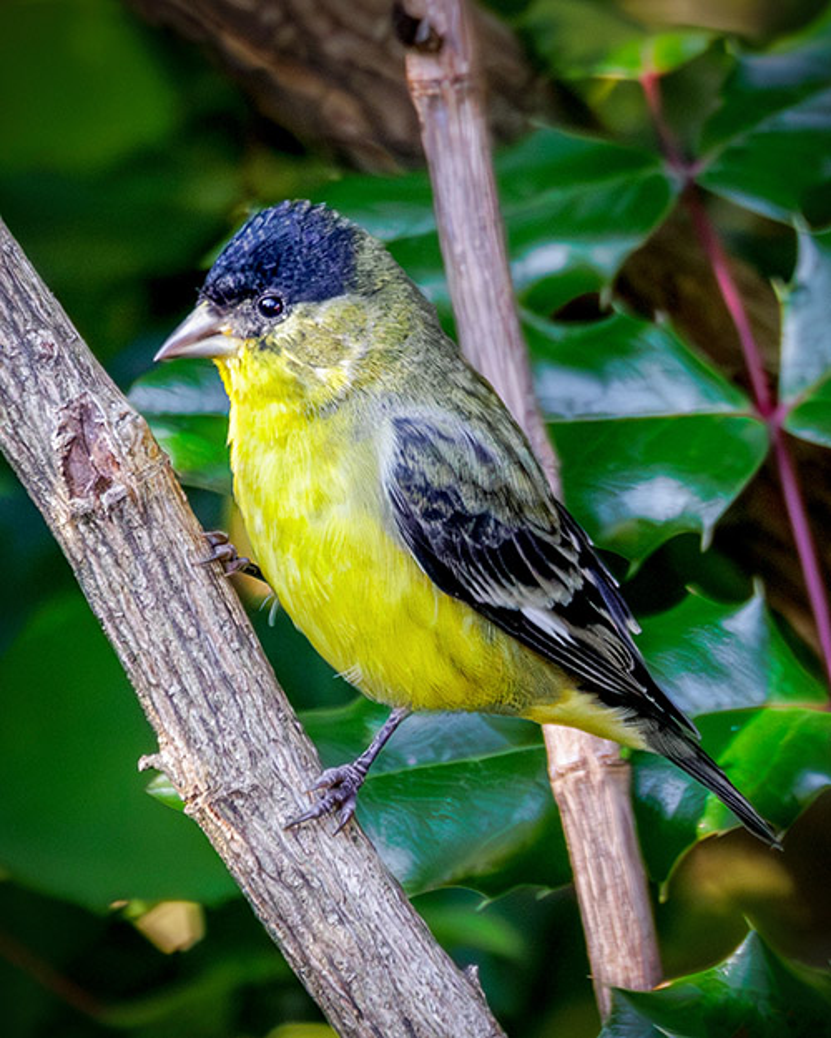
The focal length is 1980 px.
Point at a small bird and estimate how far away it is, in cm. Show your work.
Pixel: (411, 505)
Edges: (226, 246), (775, 844)
Size in pixels = √((775 − 226)² + (844 − 246)²) = 812 px
True size ≈ 10.8 cm
Depth = focal length × true size / size in pixels = 1980 × 10.8 / 812 = 26.3 cm
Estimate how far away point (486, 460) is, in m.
0.266
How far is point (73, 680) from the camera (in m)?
0.294
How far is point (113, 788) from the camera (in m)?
0.289
